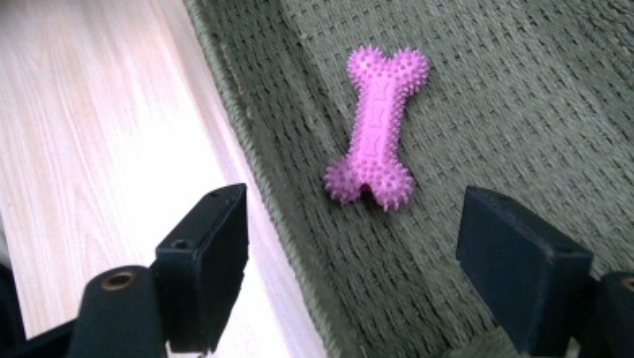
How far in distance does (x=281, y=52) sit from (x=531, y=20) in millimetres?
199

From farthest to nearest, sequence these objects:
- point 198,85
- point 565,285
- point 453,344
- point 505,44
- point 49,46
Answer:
point 49,46, point 198,85, point 505,44, point 453,344, point 565,285

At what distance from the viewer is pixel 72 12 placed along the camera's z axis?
0.352 metres

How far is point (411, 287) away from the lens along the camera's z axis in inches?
9.23

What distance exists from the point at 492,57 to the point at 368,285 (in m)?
0.196

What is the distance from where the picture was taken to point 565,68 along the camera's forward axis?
25.8 centimetres

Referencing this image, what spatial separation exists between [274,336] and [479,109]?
0.722 ft

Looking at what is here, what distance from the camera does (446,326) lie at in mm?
225

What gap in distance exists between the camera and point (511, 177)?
0.244 m

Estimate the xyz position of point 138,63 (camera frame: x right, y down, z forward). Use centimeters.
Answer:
(-16.3, -10.5, 32.2)

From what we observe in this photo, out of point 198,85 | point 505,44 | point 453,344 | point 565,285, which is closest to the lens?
point 565,285

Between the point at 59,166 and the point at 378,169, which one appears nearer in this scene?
the point at 378,169

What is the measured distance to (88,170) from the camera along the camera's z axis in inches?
11.84

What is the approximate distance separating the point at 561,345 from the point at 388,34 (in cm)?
26.5

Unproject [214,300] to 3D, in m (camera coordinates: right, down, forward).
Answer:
(-0.022, 0.026, 0.075)

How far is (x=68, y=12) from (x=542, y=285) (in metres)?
0.449

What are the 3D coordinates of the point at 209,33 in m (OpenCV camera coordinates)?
(-0.052, -0.070, 0.170)

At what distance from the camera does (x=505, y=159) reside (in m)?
0.248

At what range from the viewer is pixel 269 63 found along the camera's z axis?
0.974ft

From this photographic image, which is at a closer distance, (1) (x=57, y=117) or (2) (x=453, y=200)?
(2) (x=453, y=200)

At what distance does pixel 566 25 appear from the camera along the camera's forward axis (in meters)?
0.266

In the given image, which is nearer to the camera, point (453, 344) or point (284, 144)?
point (453, 344)

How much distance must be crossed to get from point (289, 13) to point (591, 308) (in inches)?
11.93
